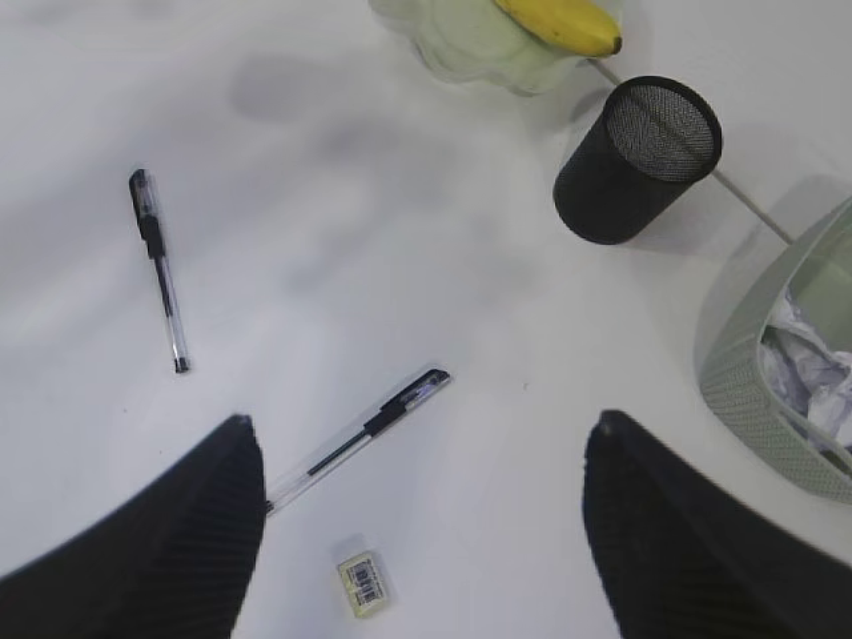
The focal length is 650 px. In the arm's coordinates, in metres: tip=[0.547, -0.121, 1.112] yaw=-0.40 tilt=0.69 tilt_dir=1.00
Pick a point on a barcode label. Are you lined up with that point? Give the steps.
Barcode label: at (362, 583)
Going straight down, the gripper lands at: (348, 455)
Offset right in the image: about 0.009 m
Offset up in the image: about -0.075 m
Image right, in the arm's axes = (cos(yaw), sin(yaw)) = (cos(-0.40), sin(-0.40)) = (0.921, -0.389)
Image up, in the arm's axes = (-sin(yaw), cos(yaw)) = (0.389, 0.921)
Move = offset right * image right + offset up * image up = 0.009 * (0.921, -0.389) + (-0.075) * (0.389, 0.921) = (-0.021, -0.073) m
New position = tip + move = (0.547, -0.121) + (-0.021, -0.073) = (0.526, -0.194) m
Length of the move = sqrt((-0.021)^2 + (-0.073)^2) = 0.076 m
Lined up (within 0.02 m)? 0.076 >= 0.02, so no
